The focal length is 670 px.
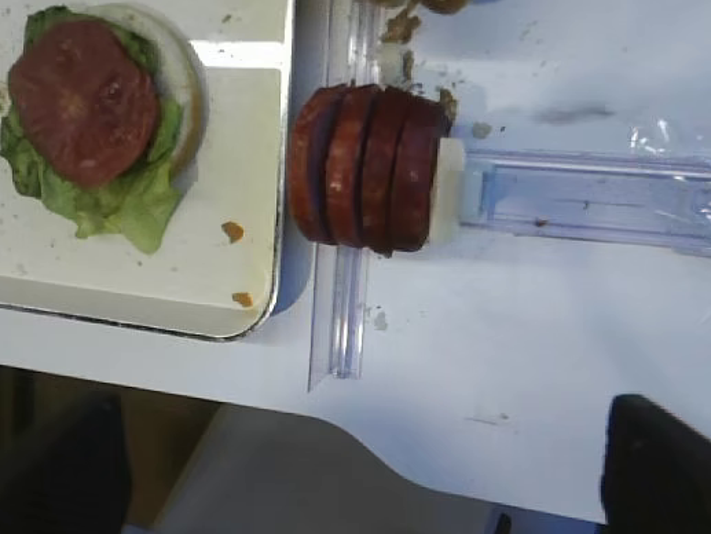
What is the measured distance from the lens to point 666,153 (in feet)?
0.88

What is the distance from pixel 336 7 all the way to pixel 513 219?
0.405 ft

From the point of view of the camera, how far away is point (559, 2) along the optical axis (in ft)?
0.90

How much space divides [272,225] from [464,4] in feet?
0.44

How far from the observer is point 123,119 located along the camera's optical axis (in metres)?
0.30

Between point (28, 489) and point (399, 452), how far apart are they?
24.2 cm

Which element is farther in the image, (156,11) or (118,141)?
(156,11)

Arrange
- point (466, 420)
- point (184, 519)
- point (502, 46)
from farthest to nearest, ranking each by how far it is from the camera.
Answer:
1. point (184, 519)
2. point (466, 420)
3. point (502, 46)

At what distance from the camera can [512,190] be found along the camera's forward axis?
0.29 metres

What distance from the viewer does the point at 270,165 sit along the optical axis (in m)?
0.32

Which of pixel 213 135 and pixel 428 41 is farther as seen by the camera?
pixel 213 135

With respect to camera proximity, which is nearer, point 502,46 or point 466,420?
point 502,46

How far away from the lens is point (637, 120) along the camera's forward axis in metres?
0.27

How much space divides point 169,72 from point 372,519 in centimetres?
48.1

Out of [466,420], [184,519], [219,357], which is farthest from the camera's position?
[184,519]

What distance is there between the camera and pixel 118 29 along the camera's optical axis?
12.06 inches

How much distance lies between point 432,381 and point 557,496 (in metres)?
0.07

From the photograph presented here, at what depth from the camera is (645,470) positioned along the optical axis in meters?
0.10

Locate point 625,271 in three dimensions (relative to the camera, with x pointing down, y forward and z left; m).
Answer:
(0.002, 0.278, -0.112)

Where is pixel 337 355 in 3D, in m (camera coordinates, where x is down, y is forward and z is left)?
(0.042, 0.319, 0.008)

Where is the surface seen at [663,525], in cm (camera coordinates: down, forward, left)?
(3.8, 9.9, -4.5)

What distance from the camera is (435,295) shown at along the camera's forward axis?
0.991 feet
